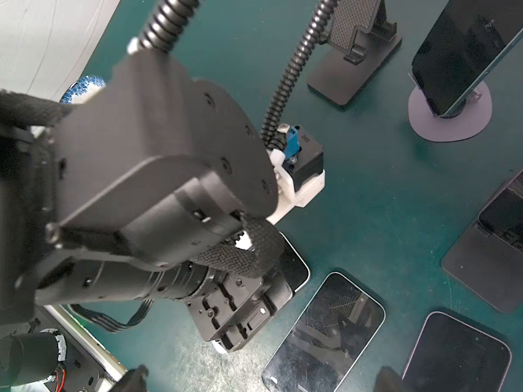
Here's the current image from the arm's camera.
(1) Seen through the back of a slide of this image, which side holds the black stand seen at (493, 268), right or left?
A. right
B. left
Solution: B. left
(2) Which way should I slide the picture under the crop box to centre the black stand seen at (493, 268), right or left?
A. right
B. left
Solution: B. left
